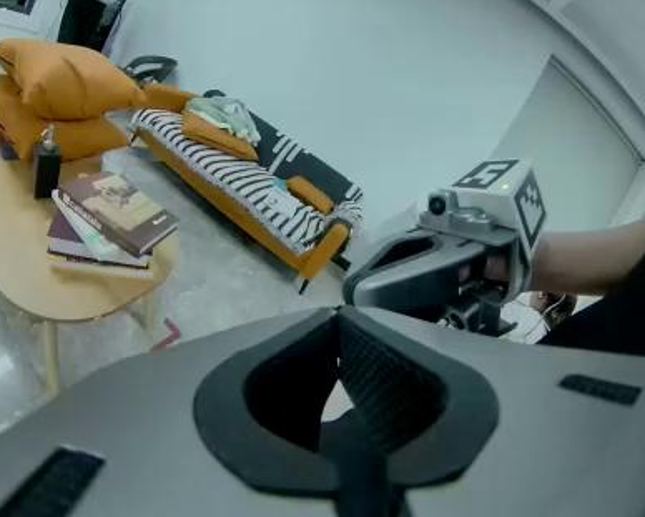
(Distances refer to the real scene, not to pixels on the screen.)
distance pixel (379, 165) to pixel (348, 52): 0.9m
lens-to-pixel (379, 165) distance: 1.7m
larger camera distance pixel (167, 17) or pixel (157, 324): pixel (167, 17)
pixel (145, 286) depth estimate: 0.5m
closer to viewer pixel (177, 45) vs pixel (348, 52): pixel (348, 52)
sensor-to-pixel (308, 263) distance: 1.4m
